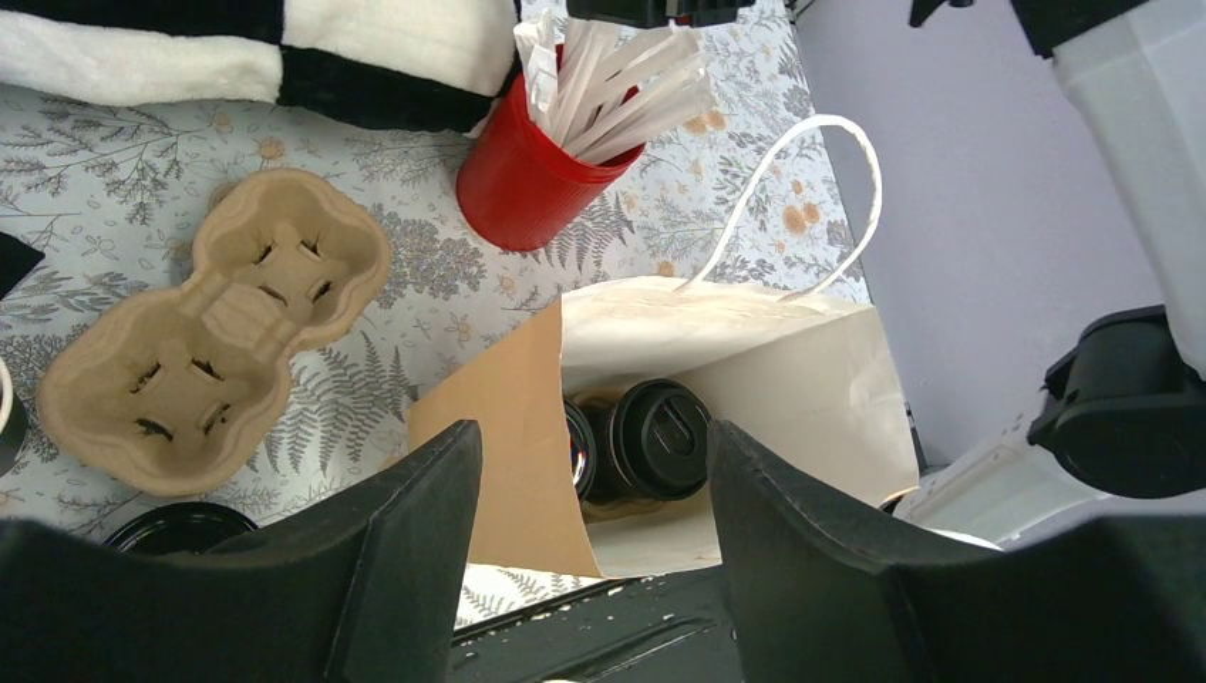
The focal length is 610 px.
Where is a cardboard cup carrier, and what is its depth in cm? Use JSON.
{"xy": [215, 329], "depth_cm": 36.0}
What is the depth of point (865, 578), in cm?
6.1
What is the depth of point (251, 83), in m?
0.385
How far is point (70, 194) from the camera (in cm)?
39.8
